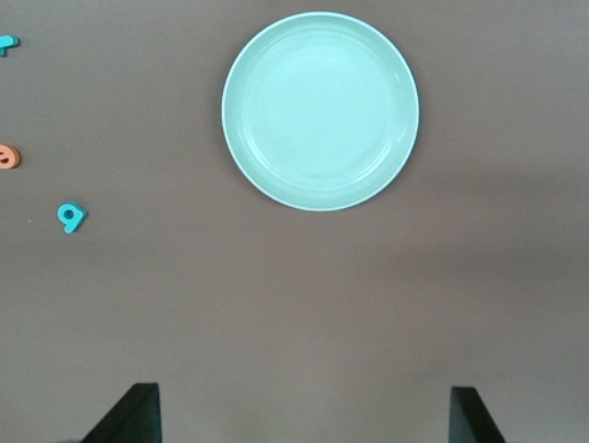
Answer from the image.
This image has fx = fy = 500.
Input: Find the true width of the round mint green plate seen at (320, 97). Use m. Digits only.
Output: 0.198
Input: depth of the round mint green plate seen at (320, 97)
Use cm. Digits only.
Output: 51.0
